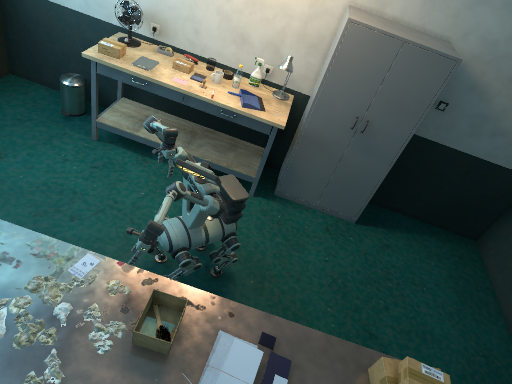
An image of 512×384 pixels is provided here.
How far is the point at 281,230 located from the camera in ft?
11.344

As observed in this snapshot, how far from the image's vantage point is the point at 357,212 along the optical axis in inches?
147.02

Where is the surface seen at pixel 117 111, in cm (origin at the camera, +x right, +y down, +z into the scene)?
(-139.8, -81.2, 370.5)

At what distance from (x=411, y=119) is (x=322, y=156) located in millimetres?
815

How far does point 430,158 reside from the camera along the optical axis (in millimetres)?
3706

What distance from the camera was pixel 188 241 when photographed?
2425 millimetres

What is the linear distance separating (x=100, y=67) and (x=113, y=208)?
4.001ft

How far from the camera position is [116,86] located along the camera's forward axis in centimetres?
392.2

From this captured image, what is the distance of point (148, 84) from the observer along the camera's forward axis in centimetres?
316.5

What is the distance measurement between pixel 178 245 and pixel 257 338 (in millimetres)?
906

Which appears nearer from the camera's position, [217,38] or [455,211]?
[217,38]

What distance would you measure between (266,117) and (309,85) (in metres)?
0.693

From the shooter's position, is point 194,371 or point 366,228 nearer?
point 194,371

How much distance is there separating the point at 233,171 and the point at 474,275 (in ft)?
8.788

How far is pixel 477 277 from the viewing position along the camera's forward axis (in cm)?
374.8

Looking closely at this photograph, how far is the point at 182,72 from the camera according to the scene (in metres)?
3.286

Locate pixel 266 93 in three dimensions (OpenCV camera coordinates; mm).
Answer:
(99, -925, 3448)

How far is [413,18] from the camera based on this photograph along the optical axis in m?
2.993

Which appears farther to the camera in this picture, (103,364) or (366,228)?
(366,228)

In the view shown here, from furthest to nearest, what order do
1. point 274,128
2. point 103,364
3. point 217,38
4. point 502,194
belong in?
point 502,194
point 217,38
point 274,128
point 103,364

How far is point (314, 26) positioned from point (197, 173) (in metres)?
1.960

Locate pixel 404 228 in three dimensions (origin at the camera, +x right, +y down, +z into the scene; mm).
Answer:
(1624, 399, 4015)

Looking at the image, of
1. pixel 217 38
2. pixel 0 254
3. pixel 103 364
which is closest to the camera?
pixel 103 364
